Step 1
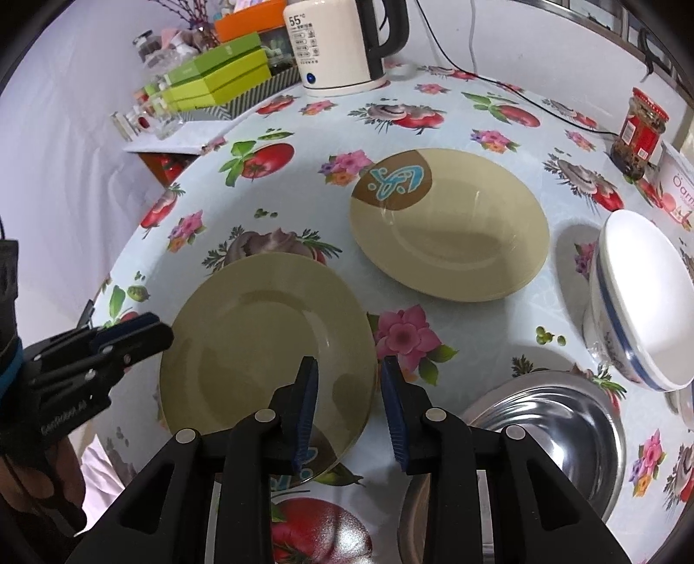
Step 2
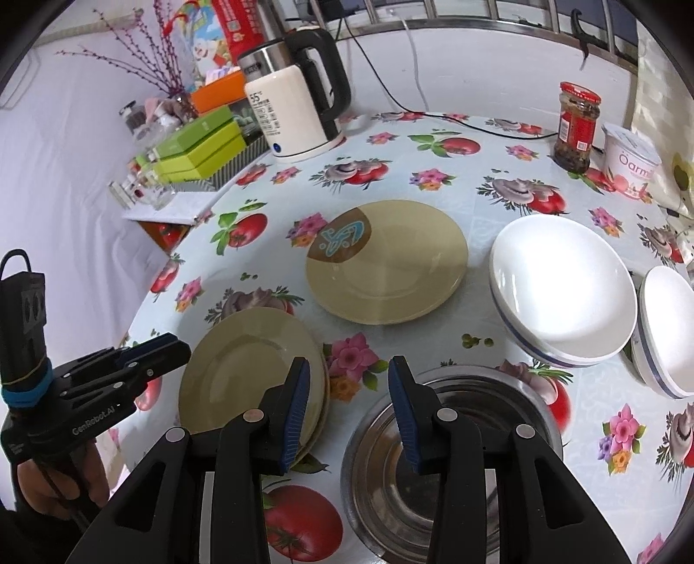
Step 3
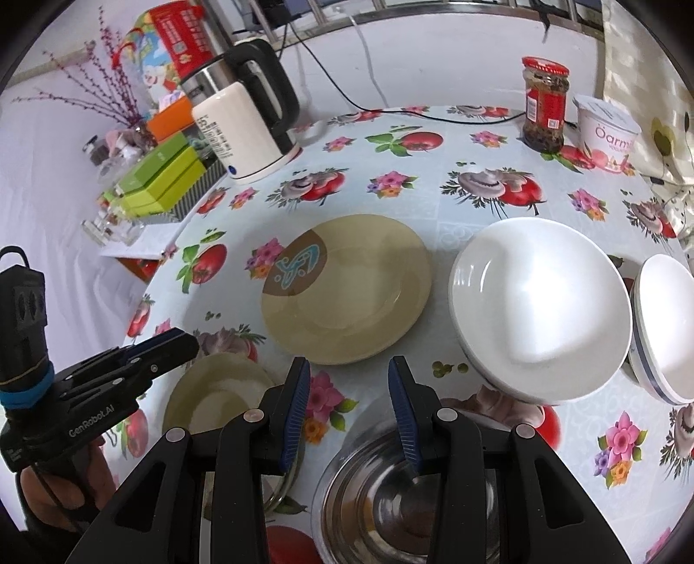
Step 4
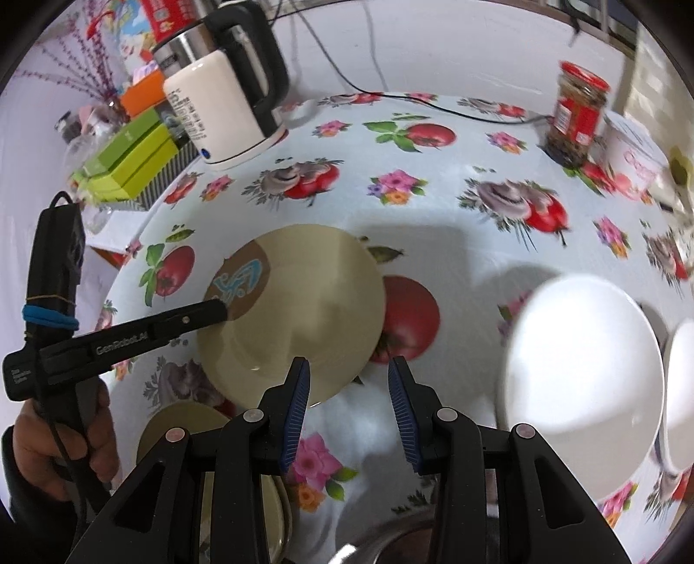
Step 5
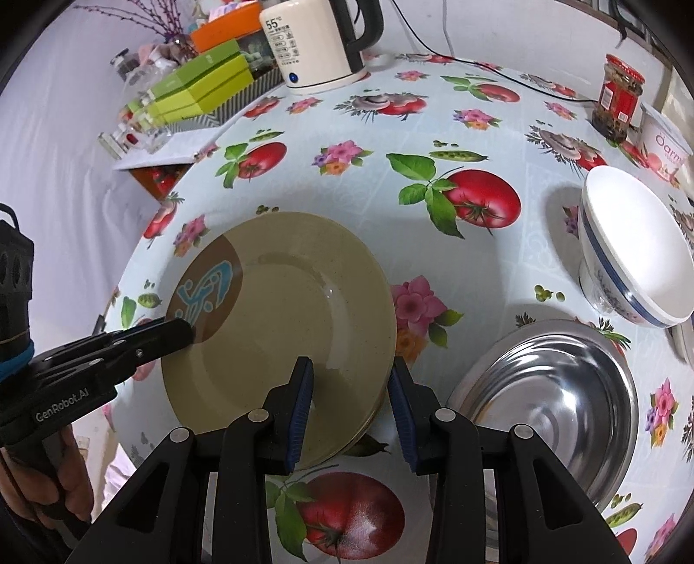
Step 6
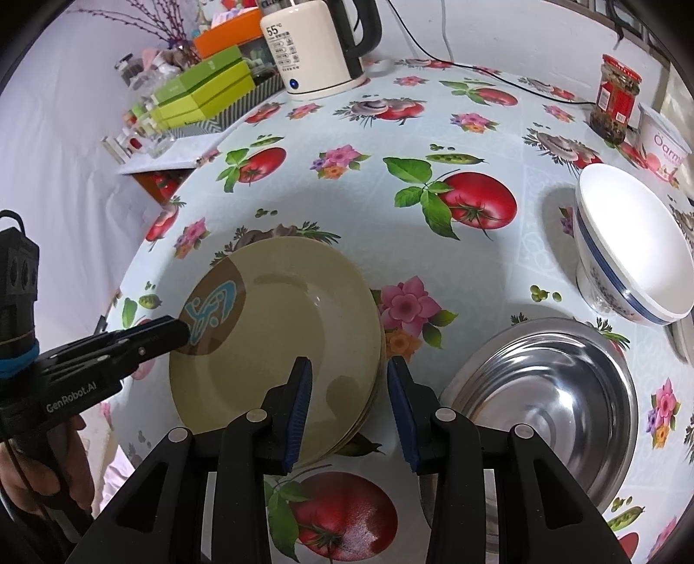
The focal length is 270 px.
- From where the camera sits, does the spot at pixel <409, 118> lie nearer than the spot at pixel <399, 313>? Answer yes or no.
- no
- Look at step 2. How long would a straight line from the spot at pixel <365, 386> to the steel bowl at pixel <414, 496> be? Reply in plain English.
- I'd say 9 cm.
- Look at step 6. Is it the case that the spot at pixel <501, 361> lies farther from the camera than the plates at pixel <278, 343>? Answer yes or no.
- no
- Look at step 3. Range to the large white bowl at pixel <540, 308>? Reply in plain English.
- 16 cm.
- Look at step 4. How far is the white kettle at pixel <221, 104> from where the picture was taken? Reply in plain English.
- It's roughly 25 cm from the lens.
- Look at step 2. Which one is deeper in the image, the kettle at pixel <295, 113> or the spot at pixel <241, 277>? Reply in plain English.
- The more distant is the kettle at pixel <295, 113>.
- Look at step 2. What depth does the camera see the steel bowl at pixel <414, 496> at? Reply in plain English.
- I'd say 14 cm.
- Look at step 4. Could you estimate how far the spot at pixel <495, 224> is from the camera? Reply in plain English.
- About 20 cm.
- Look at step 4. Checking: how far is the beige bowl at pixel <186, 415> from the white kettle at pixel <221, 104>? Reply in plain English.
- It's about 35 cm.
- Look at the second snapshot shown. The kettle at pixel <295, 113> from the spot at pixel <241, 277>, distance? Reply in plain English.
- I'd say 29 cm.
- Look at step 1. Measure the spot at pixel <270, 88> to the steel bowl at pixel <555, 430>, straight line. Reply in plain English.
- Approximately 61 cm.
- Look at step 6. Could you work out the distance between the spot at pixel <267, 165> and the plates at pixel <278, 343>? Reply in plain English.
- About 23 cm, straight-line.
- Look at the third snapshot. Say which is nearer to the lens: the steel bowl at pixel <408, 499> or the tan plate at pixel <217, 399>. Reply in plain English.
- That's the steel bowl.
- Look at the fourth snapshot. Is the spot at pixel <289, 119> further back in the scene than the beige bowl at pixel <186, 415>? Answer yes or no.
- yes
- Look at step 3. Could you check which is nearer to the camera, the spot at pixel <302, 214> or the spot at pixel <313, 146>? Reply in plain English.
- the spot at pixel <302, 214>
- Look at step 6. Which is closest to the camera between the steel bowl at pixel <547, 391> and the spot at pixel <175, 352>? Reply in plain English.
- The nearer one is the steel bowl at pixel <547, 391>.
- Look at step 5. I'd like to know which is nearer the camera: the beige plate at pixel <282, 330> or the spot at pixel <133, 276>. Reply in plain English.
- The beige plate at pixel <282, 330> is closer.
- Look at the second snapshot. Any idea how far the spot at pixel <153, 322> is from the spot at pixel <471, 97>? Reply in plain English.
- Best guess: 77 cm.
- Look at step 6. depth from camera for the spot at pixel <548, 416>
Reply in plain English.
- I'd estimate 11 cm.
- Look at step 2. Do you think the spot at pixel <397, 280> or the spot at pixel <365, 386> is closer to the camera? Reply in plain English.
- The spot at pixel <365, 386> is closer to the camera.
